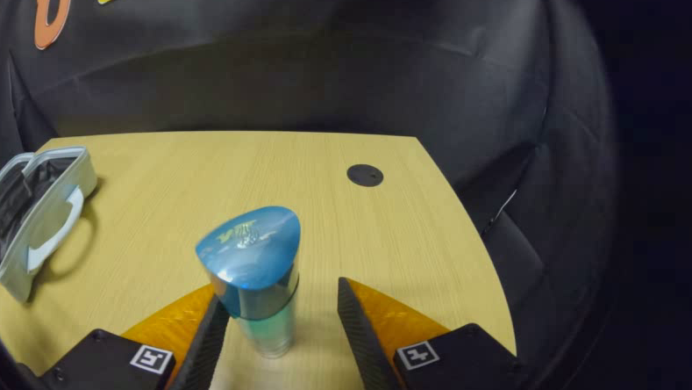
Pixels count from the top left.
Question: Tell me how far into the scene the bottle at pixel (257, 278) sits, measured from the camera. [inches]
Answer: 3.4 in.

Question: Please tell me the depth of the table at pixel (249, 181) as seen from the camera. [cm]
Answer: 37.2 cm.

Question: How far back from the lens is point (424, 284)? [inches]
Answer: 10.2 in.

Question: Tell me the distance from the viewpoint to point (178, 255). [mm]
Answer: 253 mm.

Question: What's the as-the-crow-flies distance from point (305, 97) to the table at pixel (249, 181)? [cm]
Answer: 21.6 cm.

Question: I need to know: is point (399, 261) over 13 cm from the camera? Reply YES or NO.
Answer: YES.

